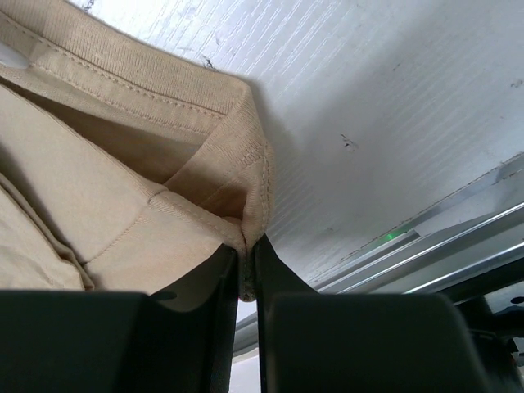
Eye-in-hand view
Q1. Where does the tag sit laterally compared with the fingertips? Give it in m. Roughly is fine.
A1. left 0.07

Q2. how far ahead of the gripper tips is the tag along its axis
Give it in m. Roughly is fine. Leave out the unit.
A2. 0.02

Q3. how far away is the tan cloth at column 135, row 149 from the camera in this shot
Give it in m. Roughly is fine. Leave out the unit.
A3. 0.12

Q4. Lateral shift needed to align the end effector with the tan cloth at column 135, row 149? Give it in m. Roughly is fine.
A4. left 0.04

